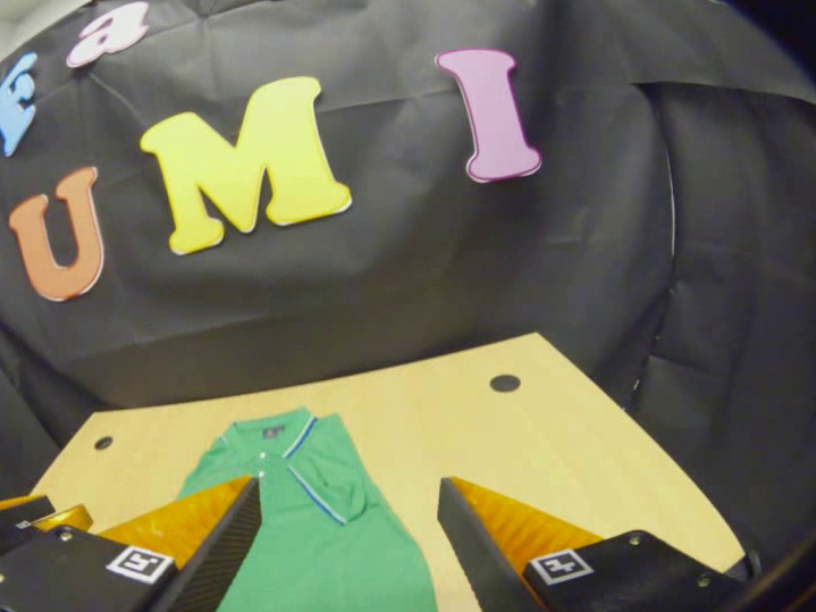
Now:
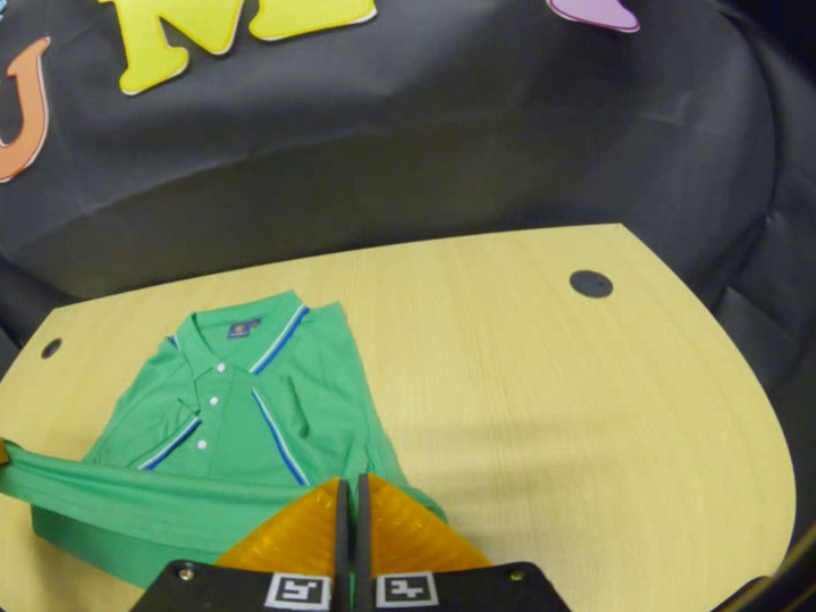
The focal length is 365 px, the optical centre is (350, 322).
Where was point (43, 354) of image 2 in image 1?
[96, 447]
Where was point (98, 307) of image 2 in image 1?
[143, 414]
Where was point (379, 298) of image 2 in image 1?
[364, 408]
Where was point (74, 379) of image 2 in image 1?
[135, 466]
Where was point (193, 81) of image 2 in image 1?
[228, 251]
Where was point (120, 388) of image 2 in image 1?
[184, 472]
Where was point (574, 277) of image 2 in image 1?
[494, 381]
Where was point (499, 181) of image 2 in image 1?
[440, 319]
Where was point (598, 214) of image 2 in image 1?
[518, 325]
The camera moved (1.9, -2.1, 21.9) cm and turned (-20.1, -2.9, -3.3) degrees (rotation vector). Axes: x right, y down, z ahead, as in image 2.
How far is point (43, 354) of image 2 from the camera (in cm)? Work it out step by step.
Match in image 1: (96, 447)
Lens distortion: too large to triangulate
Estimated depth ≈ 48.7 cm
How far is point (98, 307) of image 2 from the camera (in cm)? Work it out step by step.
Match in image 1: (143, 414)
Lens distortion: too large to triangulate
Estimated depth ≈ 56.1 cm
